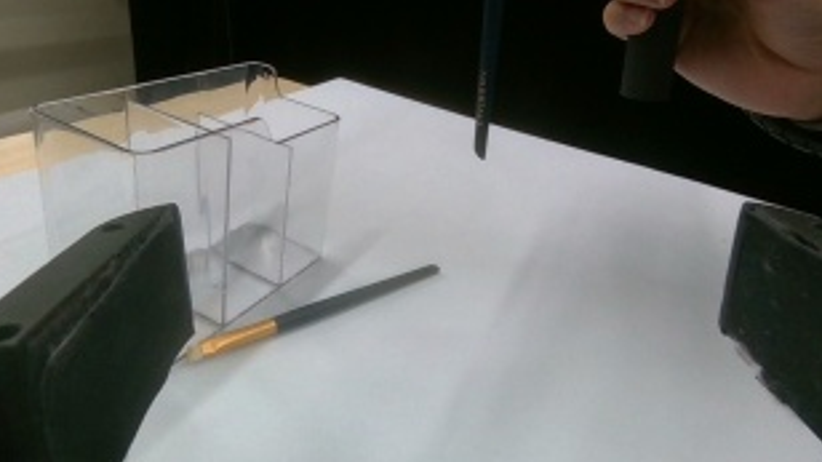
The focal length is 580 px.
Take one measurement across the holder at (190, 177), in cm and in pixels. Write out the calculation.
True size ~ 13.2 cm
Opposite edges: (46, 221), (332, 181)
Size in pixels = sqrt((332 - 46)**2 + (221 - 181)**2) = 289 px
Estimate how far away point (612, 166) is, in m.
0.55
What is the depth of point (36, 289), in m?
0.06
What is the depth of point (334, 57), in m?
1.39
